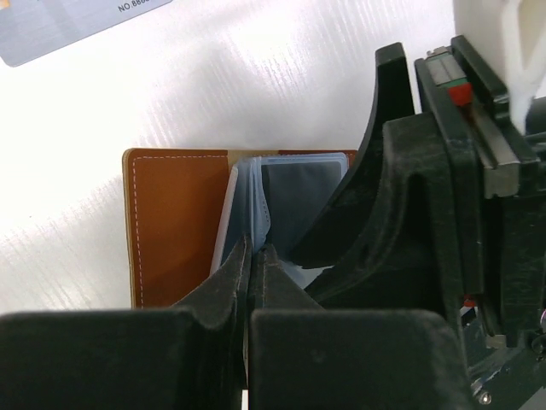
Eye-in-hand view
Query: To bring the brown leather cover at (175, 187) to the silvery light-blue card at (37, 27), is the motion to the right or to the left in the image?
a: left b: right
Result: a: left
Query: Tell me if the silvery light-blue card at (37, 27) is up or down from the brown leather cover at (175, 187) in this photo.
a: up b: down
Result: a: up
